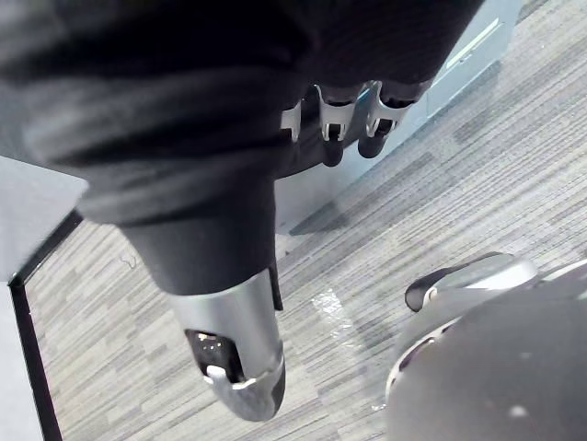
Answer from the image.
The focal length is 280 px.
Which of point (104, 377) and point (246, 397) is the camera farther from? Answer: point (104, 377)
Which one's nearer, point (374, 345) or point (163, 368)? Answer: point (374, 345)
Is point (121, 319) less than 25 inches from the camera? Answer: No
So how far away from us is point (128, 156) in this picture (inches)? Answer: 1.8
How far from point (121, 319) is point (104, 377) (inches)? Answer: 7.8
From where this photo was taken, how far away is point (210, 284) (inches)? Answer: 2.4
